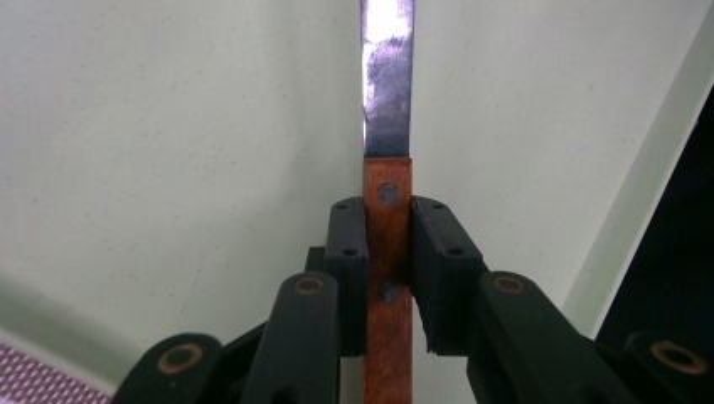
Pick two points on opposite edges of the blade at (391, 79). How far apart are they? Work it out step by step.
Actual size ≈ 1.2 cm
Opposite edges: (362, 79), (411, 79)
Apparent size = 411 − 362 = 49 px
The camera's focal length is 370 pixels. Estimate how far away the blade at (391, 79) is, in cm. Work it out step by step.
Distance = focal length × actual size / apparent size = 370 × 1.2 / 49 = 9.1 cm
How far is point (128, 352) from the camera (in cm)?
10.9
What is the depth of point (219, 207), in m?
0.119
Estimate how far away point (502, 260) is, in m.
0.149
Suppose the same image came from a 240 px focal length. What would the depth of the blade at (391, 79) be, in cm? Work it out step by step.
Distance = focal length × actual size / apparent size = 240 × 1.2 / 49 = 5.9 cm
